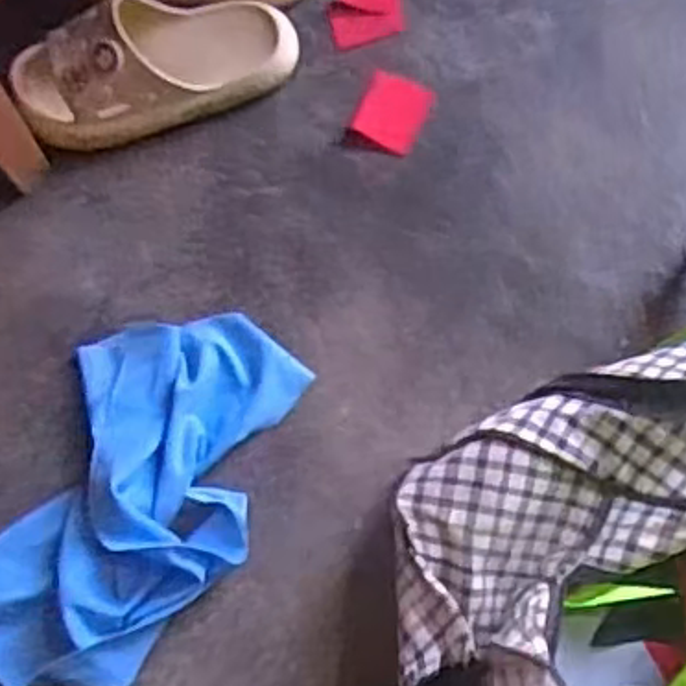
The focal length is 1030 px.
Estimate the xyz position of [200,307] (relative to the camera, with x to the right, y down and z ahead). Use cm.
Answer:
(-10.6, -2.6, 78.5)

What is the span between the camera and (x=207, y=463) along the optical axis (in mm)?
735

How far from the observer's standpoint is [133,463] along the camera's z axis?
2.352 ft

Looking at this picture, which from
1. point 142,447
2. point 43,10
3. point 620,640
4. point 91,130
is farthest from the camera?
point 43,10

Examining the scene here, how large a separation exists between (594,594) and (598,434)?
0.104 meters

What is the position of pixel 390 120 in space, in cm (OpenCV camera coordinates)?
(3.7, -17.3, 82.4)

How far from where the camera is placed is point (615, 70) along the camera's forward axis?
817 mm

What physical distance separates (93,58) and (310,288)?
235 mm

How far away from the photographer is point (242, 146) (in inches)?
32.83

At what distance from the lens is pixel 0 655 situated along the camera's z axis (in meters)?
0.709

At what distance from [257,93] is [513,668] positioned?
1.615 feet

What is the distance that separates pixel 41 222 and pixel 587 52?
446 millimetres

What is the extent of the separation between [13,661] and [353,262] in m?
0.370

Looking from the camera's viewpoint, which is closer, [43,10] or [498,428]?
[498,428]

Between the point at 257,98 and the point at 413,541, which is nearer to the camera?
the point at 413,541

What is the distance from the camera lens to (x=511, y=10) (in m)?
0.843

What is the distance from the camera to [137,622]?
2.257 feet

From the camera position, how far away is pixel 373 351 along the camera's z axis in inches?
29.94

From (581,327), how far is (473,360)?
83 millimetres

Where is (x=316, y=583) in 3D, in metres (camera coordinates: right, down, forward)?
(-0.018, 0.165, 0.700)

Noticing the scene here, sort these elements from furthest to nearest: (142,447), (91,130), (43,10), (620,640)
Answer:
(43,10)
(91,130)
(142,447)
(620,640)

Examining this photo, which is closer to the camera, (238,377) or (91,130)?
(238,377)

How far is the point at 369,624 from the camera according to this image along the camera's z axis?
0.690 metres
